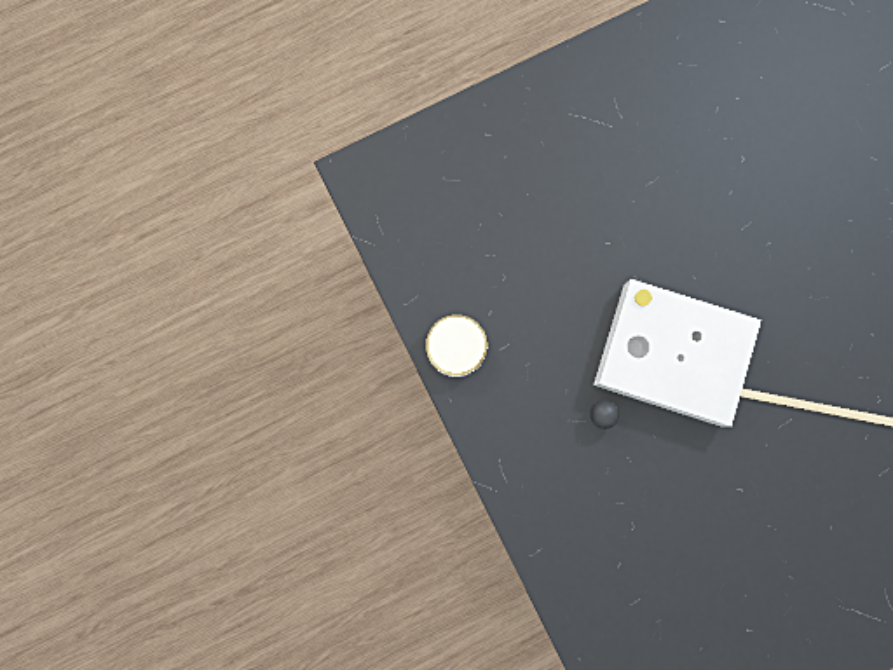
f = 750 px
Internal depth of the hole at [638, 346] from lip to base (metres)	0.037 metres
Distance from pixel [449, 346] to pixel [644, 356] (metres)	0.268 metres
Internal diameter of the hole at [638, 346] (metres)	0.032 metres
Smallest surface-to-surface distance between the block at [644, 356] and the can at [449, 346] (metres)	0.160 metres
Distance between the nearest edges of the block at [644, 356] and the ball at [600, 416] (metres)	0.016 metres
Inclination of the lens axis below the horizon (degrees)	83°
